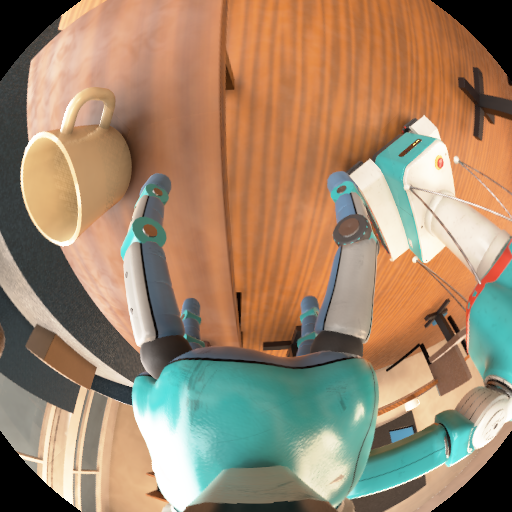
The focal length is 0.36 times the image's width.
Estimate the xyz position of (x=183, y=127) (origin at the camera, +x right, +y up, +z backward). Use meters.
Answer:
(-0.064, 0.113, -0.129)

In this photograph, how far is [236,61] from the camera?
0.344 metres

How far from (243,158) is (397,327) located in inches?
77.37

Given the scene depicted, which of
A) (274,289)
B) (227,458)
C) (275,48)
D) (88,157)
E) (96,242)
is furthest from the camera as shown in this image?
(274,289)

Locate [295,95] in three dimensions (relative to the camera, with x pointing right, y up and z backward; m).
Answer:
(0.123, 0.501, -0.422)

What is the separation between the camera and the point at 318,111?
45.2cm

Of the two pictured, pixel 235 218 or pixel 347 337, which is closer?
pixel 347 337

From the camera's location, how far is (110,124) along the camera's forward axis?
112mm

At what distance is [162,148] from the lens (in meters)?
0.138

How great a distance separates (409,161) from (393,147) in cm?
12.1

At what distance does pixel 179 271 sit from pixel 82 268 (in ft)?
0.640

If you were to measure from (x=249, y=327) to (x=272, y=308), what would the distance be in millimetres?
239

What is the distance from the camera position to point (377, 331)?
4.458ft

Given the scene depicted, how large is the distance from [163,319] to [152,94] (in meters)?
0.185

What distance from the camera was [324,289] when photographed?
942mm

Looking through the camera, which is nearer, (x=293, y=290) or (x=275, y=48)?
(x=275, y=48)

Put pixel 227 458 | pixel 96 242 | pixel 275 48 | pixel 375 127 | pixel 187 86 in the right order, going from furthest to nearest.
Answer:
pixel 375 127 > pixel 275 48 > pixel 96 242 > pixel 187 86 > pixel 227 458

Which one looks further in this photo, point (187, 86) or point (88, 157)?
point (187, 86)

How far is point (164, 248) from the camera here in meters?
0.205

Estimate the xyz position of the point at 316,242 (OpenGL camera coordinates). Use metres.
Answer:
(0.256, 0.057, -0.760)

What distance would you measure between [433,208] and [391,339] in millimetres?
1882

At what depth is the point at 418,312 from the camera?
127.8 centimetres

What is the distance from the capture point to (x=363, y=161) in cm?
54.8
